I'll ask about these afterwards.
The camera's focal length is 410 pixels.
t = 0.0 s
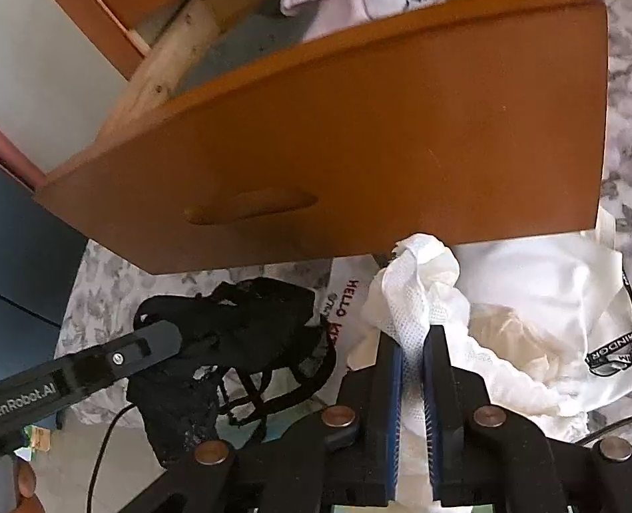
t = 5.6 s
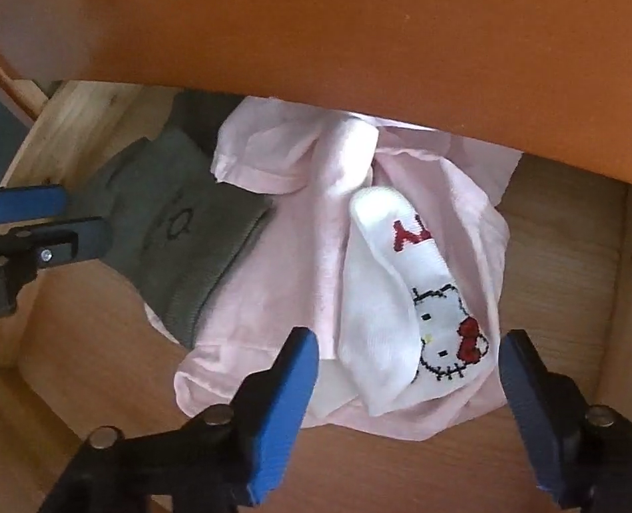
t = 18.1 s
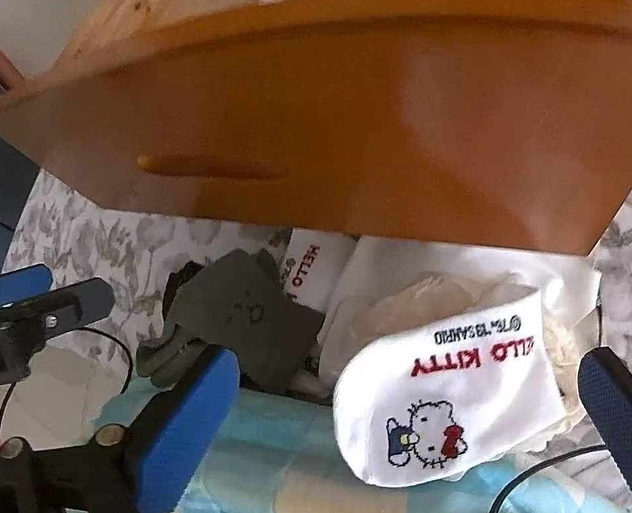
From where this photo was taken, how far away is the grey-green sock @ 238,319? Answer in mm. Approx. 277 millimetres.
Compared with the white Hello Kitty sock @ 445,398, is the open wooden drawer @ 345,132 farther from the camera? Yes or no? No.
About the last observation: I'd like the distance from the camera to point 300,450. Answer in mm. Approx. 207 millimetres.
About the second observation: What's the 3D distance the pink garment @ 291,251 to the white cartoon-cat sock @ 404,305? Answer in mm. Approx. 55 millimetres.
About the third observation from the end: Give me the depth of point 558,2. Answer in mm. Approx. 89 millimetres.
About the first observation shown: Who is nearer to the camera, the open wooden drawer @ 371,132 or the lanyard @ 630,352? The open wooden drawer.
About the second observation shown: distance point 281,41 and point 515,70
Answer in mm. Approx. 53 millimetres.
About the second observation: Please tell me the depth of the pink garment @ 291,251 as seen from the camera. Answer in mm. Approx. 166 millimetres.
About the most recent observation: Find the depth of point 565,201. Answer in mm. Approx. 137 millimetres.
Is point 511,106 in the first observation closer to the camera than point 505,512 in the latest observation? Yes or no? Yes.
